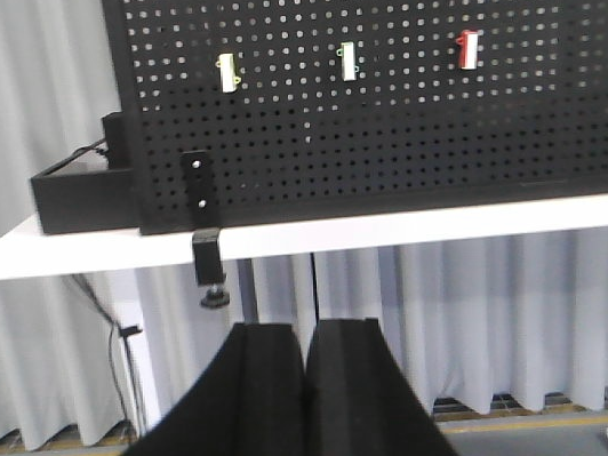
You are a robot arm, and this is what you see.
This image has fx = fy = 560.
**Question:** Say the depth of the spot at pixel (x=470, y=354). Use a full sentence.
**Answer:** The z-distance from the camera to the spot at pixel (x=470, y=354) is 152.5 cm.

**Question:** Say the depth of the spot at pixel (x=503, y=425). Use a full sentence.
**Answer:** The z-distance from the camera to the spot at pixel (x=503, y=425) is 154.2 cm.

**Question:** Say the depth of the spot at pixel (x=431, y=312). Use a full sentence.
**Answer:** The z-distance from the camera to the spot at pixel (x=431, y=312) is 149.0 cm.

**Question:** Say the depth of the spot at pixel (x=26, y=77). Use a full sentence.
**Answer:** The z-distance from the camera to the spot at pixel (x=26, y=77) is 133.5 cm.

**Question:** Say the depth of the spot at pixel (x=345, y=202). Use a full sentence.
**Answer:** The z-distance from the camera to the spot at pixel (x=345, y=202) is 66.7 cm.

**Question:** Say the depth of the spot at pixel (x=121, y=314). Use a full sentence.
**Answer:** The z-distance from the camera to the spot at pixel (x=121, y=314) is 93.5 cm.

